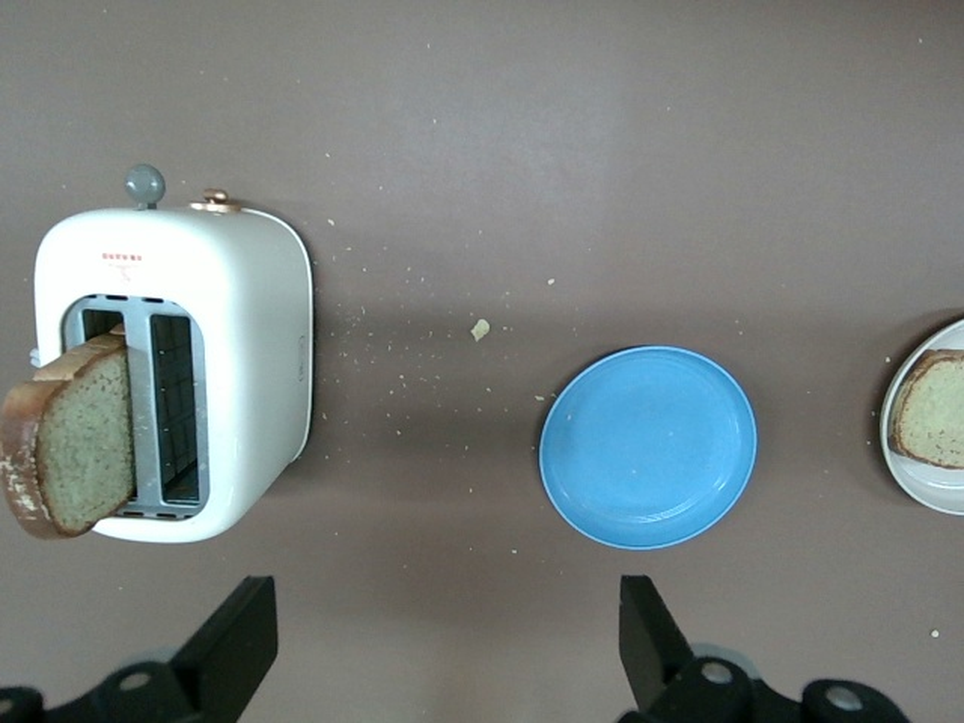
Considering the plate at (x=648, y=451) and the bread slice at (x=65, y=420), the object farther from the gripper's fingertips is the plate.
With the camera unmoved, the horizontal direction the toaster must move in to be centred is right.
Vertical direction in the photo, the toaster to the plate at (x=648, y=451): down.
